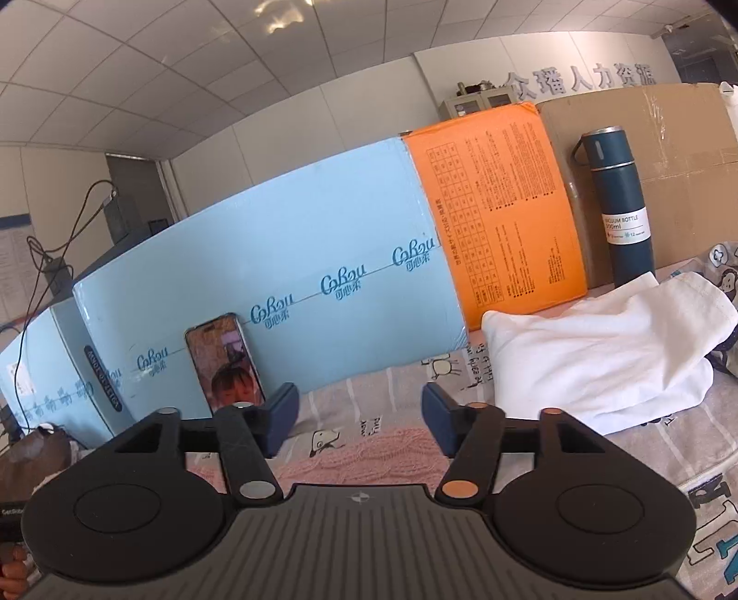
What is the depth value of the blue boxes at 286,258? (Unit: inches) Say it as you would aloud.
fifteen inches

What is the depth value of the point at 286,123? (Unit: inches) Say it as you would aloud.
one hundred forty-five inches

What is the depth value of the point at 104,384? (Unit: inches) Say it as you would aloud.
seventeen inches

